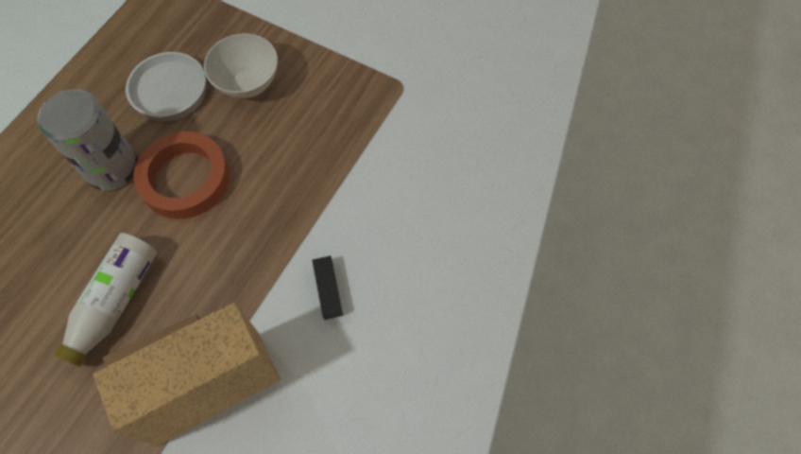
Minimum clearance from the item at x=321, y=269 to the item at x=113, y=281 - 0.18 m
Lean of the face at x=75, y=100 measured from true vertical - 90 deg
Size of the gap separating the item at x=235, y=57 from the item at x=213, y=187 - 0.06 m
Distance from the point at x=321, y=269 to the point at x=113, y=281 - 0.22 m
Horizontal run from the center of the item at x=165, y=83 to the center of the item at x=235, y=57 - 0.10 m
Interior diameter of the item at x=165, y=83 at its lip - 0.10 m
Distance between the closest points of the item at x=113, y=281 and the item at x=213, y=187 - 0.05 m
